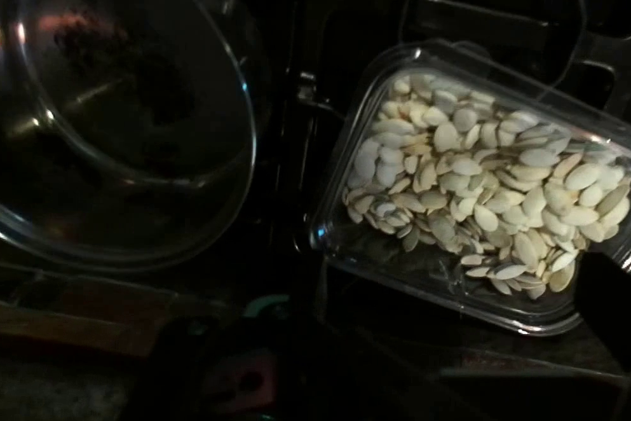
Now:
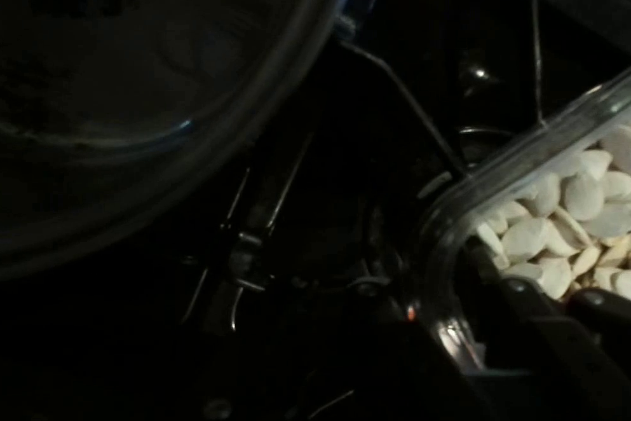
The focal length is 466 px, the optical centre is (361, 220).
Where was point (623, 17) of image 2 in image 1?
[487, 18]
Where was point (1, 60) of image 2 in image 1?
[145, 144]
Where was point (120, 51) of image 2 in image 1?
[193, 127]
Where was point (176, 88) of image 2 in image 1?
[224, 138]
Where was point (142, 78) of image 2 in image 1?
[207, 137]
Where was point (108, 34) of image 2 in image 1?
[186, 120]
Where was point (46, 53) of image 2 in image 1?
[162, 136]
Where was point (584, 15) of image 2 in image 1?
[458, 25]
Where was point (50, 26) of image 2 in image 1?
[160, 123]
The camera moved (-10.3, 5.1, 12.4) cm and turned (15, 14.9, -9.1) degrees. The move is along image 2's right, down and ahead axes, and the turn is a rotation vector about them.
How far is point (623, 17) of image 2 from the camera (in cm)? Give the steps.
Match in image 1: (487, 18)
Lens distortion: small
With the camera's turn undone = (487, 18) rotated by (-15, -14.9, 9.1) degrees = (376, 166)
Parallax in x = 376 − 623 = -247 px
Pixels from centre = 376 − 361 = 15 px
Depth = (focal length × move right − pixels from centre × move ahead) / parallax = (466 × (-10.3) − 15 × 12.4) / (-247) = (-4799.8 − 186) / (-247) = -4985.8 / (-247) = 20.2 cm
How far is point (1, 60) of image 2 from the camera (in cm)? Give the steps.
Match in image 1: (145, 144)
Lens distortion: small
With the camera's turn undone = (145, 144) rotated by (-15, -14.9, 9.1) degrees = (-12, 216)
Parallax in y = 216 − 60 = 156 px
Pixels from centre = 216 − 220 = -4 px
Depth = (focal length × move down − pixels from centre × move ahead) / parallax = (466 × 5.1 − (-4) × 12.4) / 156 = (2376.6 − (-49.6)) / 156 = 2426.2 / 156 = 15.6 cm
